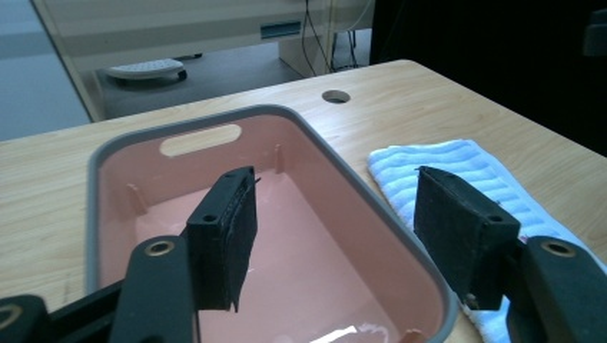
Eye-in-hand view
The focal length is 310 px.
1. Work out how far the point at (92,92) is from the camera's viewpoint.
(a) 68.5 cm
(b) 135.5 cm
(b) 135.5 cm
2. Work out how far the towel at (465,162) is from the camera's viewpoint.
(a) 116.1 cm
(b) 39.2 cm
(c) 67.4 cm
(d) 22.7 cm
(b) 39.2 cm
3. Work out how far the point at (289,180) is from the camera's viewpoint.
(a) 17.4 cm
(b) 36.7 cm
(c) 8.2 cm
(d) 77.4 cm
(b) 36.7 cm
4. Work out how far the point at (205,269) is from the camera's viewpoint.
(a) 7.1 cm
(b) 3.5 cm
(a) 7.1 cm
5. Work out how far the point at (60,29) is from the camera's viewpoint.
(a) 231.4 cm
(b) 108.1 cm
(b) 108.1 cm
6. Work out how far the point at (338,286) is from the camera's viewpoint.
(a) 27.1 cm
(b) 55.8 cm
(a) 27.1 cm
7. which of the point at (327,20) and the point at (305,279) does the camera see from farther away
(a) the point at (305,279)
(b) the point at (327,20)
(b) the point at (327,20)
